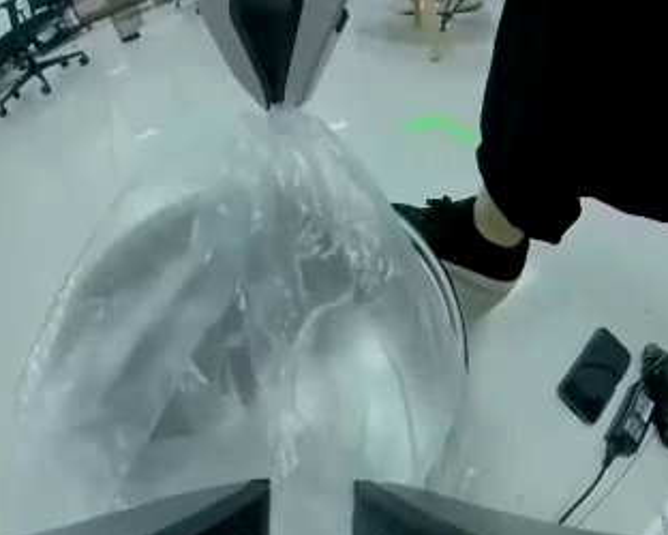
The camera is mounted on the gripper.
What depth would a depth sensor at the camera report for the point at column 290, row 71?
1. 199 mm
2. 97 mm
3. 47 mm
4. 23 mm
1. 199 mm
The point at column 76, row 82 — depth?
1. 2545 mm
2. 1462 mm
2. 1462 mm
How far into the scene is the point at column 452, row 531, counting from the camera?
1. 209 mm
2. 115 mm
3. 377 mm
4. 64 mm
4. 64 mm
